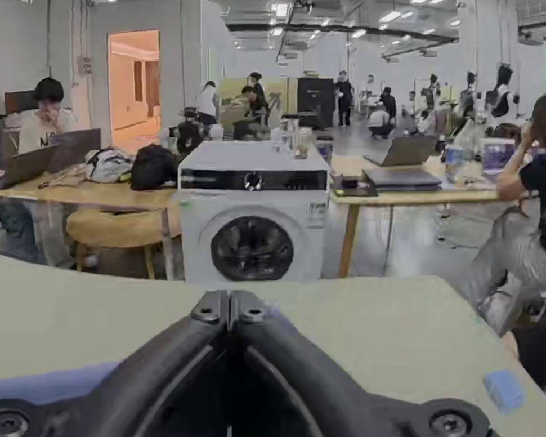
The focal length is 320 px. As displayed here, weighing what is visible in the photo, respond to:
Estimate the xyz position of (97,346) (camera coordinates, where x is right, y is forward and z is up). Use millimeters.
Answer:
(-400, 657, -324)

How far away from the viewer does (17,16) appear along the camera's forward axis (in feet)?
11.41

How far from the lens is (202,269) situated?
1355 mm

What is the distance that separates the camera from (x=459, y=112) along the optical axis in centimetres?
440.2

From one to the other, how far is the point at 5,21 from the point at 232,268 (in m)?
5.71

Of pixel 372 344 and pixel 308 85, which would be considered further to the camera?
pixel 308 85

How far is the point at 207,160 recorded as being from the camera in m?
1.28

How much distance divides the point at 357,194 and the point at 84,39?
6.16 metres

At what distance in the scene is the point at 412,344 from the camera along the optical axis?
72.1cm

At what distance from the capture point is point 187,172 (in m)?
1.20

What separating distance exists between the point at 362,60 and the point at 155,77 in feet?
16.51

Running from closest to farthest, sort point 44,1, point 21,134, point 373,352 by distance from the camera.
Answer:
point 373,352
point 21,134
point 44,1

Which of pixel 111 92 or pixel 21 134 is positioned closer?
pixel 21 134

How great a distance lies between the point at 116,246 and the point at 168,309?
72.8 centimetres

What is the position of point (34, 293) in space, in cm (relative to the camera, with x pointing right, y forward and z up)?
(-69.9, 77.6, -26.5)

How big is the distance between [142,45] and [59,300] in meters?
6.00

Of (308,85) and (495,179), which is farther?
(308,85)

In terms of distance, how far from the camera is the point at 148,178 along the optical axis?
124.1 centimetres

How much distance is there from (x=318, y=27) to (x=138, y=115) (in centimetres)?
484.6

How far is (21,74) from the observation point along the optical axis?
154.70 inches

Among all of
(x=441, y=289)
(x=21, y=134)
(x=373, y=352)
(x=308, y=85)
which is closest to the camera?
(x=373, y=352)

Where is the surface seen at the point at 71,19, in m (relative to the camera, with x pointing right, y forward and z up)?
(-3.616, 4.171, 3.495)

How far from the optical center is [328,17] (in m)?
7.00
